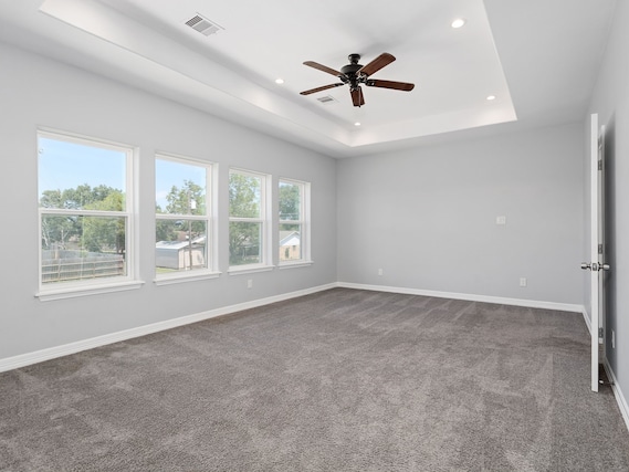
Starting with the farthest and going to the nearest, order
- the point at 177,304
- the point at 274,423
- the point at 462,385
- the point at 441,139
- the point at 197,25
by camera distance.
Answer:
the point at 441,139
the point at 177,304
the point at 197,25
the point at 462,385
the point at 274,423

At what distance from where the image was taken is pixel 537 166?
5.25 m

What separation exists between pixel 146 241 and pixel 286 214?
2.64 meters

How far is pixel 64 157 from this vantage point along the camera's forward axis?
11.7ft

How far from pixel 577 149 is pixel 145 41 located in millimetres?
5496

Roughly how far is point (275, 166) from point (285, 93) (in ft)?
4.56

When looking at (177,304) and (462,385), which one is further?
(177,304)

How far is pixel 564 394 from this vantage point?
246 cm

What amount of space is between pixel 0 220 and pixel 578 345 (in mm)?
5364

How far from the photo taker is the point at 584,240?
184 inches

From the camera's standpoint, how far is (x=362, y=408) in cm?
232

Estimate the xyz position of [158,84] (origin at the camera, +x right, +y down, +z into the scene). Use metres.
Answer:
(-1.64, -1.60, 3.85)

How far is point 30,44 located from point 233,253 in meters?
3.12

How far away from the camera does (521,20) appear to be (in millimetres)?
2592

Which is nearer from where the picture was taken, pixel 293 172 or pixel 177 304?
pixel 177 304

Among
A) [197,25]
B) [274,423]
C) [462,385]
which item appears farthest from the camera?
[197,25]

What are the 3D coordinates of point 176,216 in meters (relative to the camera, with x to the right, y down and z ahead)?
(-1.71, -0.25, 4.52)

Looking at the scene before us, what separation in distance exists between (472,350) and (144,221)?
3701mm

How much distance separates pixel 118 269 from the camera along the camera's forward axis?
400 centimetres

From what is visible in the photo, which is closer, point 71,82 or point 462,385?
point 462,385

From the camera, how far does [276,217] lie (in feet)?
19.4

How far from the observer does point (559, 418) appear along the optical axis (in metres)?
2.15

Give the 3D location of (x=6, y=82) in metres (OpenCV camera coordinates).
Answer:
(-2.56, -1.28, 3.07)
